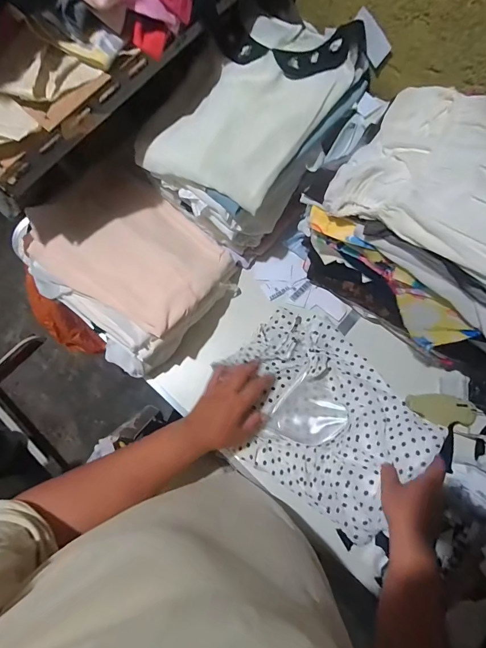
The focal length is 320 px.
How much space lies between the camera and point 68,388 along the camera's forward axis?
1303 millimetres

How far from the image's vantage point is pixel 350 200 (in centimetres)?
43.7

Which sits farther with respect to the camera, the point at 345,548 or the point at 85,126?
the point at 345,548

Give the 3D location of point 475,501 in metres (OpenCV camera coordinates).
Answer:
(0.355, 0.271, 0.492)

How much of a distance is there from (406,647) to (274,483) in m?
0.243

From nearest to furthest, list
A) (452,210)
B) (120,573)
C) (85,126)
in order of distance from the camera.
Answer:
(120,573) → (452,210) → (85,126)

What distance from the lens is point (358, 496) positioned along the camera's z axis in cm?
49.8

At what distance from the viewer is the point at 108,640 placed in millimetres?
176

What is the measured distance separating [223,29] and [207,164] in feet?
0.754

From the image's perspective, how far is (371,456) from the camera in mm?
523

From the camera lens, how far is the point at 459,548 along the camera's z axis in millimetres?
478

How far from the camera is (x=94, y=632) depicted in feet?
0.581

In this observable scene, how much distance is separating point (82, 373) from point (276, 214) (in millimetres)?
1075

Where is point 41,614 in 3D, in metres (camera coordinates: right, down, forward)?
(-0.113, 0.163, 0.181)

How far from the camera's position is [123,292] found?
491 mm

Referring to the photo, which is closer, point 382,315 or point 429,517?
point 429,517

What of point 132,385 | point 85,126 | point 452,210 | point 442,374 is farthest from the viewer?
point 132,385

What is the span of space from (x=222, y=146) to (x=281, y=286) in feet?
0.856

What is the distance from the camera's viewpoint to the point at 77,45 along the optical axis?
0.412 meters

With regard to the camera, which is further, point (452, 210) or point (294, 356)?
point (294, 356)

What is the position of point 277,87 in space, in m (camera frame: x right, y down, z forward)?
(0.052, -0.356, 0.486)

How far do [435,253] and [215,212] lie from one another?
1.036 ft

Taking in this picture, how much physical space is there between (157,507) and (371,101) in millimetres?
663
